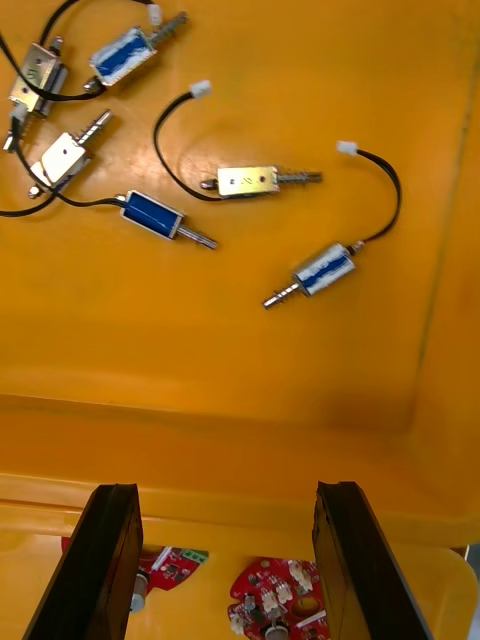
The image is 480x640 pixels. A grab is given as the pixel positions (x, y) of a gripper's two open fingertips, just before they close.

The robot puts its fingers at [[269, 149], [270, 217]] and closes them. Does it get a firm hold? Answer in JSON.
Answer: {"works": true}

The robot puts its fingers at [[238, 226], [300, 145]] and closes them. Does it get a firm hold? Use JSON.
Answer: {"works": true}

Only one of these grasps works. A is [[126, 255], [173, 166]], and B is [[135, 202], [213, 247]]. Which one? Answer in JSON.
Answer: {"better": "A", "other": "finger_hits_object"}

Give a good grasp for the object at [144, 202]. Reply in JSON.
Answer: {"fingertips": [[146, 249], [174, 185]]}

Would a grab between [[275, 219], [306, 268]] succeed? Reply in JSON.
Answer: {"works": false, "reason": "finger_hits_object"}

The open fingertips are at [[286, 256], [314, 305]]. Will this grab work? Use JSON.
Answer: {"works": true}

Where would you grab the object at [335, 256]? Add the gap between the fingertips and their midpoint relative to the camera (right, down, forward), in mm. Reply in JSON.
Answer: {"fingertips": [[284, 252], [322, 306]], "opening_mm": 37, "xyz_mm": [40, -16, 216]}

